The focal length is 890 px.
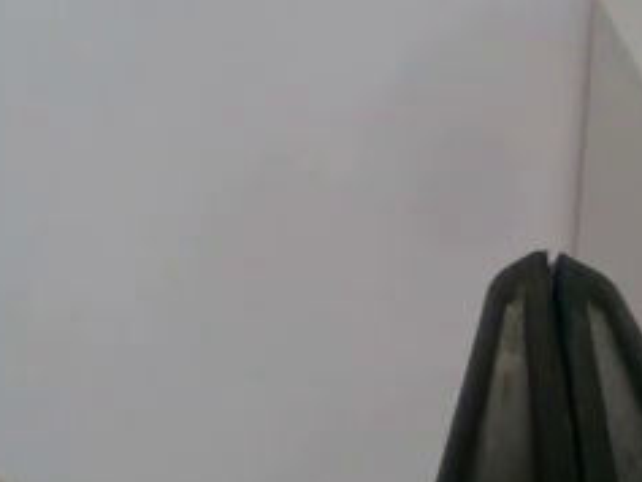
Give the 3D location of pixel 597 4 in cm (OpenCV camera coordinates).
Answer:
(17.5, -15.1, 55.2)

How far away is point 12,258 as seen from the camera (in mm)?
700

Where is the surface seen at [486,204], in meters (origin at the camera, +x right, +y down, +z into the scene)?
(0.126, -0.028, 0.662)

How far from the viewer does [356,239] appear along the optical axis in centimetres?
68.4

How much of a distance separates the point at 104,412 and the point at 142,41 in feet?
1.100

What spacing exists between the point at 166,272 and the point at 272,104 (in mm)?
163

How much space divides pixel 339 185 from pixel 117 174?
15.4cm

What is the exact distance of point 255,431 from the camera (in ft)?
2.618

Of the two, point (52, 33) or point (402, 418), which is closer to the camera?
point (52, 33)

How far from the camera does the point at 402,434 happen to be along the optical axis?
799 millimetres

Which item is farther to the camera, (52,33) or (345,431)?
(345,431)

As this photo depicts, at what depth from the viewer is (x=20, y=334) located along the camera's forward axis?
2.427 ft

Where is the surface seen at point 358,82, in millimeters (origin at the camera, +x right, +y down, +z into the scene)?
(29, -107, 618)

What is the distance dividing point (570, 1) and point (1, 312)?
48.4 centimetres

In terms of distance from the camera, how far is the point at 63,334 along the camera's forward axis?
0.739 m

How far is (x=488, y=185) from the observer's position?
0.654 meters

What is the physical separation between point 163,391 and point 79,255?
0.145 m

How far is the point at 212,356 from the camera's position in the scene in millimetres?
748

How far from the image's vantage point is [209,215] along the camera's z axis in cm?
67.5

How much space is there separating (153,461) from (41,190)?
0.282 metres
